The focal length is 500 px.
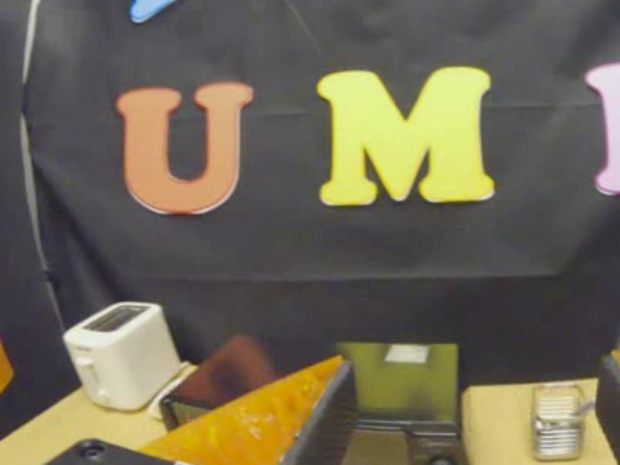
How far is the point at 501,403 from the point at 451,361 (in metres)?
0.258

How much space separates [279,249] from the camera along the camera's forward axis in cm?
103.9

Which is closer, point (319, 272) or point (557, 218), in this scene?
point (557, 218)

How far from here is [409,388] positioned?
534 millimetres

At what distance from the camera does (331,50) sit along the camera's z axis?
956 millimetres

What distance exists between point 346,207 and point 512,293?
401 millimetres

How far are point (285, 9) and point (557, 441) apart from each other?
3.443 ft

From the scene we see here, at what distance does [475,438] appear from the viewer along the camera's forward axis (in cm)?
66.4

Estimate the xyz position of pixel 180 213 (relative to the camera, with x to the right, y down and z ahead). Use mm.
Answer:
(-287, -38, 1034)

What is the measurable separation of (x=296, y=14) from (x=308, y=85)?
7.21 inches

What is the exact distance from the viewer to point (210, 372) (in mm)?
624

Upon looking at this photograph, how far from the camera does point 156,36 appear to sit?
990 millimetres

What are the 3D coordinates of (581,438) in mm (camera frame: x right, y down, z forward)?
(356, 356, 563)

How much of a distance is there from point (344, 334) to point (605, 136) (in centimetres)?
73.4

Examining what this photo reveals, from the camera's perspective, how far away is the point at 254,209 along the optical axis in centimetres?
103.3

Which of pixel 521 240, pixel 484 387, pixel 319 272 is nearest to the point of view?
pixel 484 387

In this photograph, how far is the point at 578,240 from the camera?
87.5 centimetres

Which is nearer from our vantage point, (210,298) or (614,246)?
(614,246)

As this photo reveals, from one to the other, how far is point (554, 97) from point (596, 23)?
218mm

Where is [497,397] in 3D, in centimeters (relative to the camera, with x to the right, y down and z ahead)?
(30.5, 34.1, 76.8)

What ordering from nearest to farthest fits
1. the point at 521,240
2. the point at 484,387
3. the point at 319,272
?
the point at 484,387, the point at 521,240, the point at 319,272

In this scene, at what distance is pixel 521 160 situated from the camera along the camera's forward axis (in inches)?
35.44
